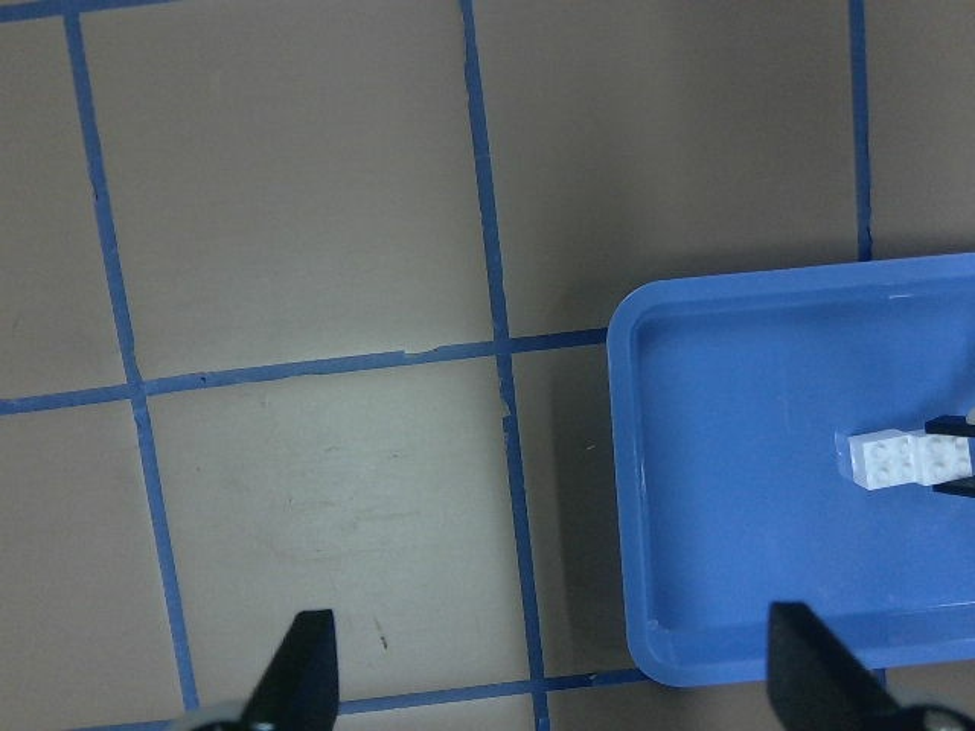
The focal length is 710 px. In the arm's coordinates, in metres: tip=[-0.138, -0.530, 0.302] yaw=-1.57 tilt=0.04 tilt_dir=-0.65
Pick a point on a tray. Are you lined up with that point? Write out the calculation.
Tray: pixel (747, 376)
Going straight down, the gripper lands at: (503, 416)
Gap right in the picture ≈ 0.161 m
Gap up in the picture ≈ 0.023 m
Picture right, in the arm's axes = (cos(yaw), sin(yaw)) = (cos(-1.57), sin(-1.57)) = (0.001, -1.000)
Picture up, in the arm's axes = (-sin(yaw), cos(yaw)) = (1.000, 0.001)
Move = gap right * picture right + gap up * picture up = 0.161 * (0.001, -1.000) + 0.023 * (1.000, 0.001) = (0.023, -0.161) m
Goal = tip + move = (-0.138, -0.530) + (0.023, -0.161) = (-0.115, -0.691) m
Length of the move = sqrt(0.023^2 + (-0.161)^2) = 0.163 m
Lined up (within 0.02 m)? 0.163 >= 0.02, so no
